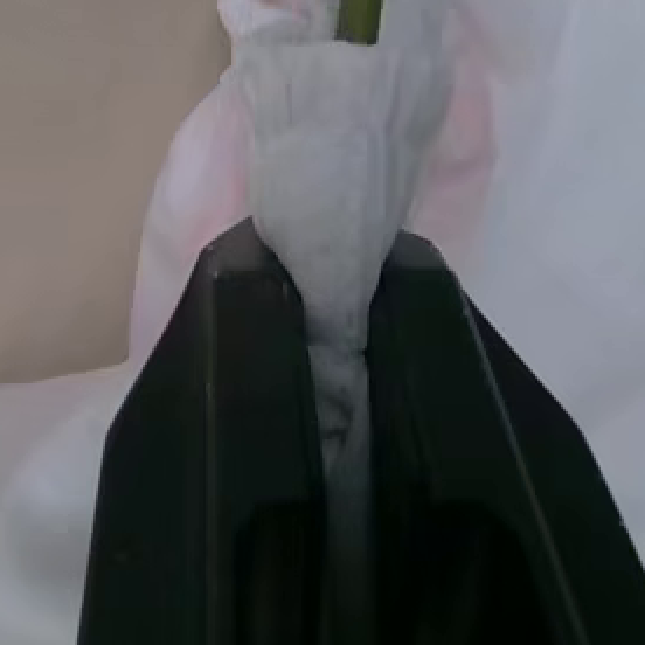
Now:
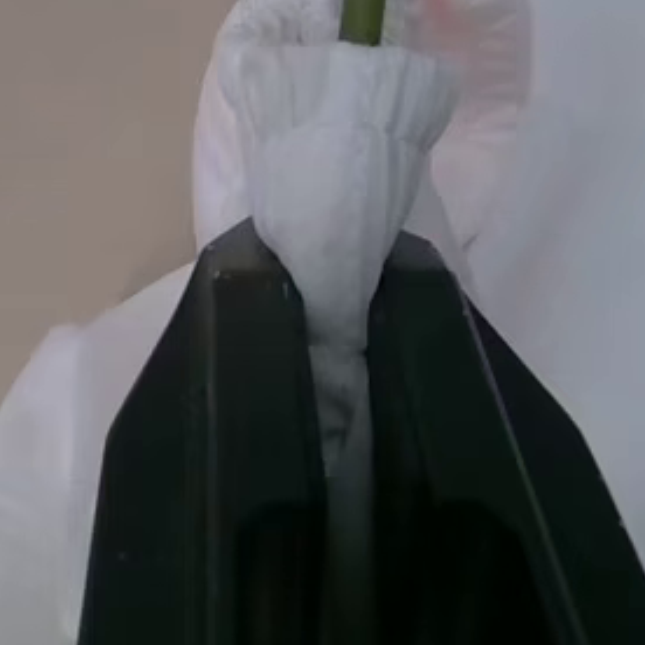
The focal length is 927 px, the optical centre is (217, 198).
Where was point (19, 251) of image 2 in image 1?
out of view
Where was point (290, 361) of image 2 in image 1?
on the gripper
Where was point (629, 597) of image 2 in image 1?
on the gripper
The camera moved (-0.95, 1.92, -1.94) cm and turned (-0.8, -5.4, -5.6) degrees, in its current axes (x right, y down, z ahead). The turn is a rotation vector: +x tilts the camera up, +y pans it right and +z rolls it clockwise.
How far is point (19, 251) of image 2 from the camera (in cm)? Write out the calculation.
In image 1: out of view, so can't triangulate
Estimated depth ≈ 27.1 cm
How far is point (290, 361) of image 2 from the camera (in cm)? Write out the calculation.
In image 1: it moves with the camera, so can't triangulate
Estimated depth ≈ 6.7 cm
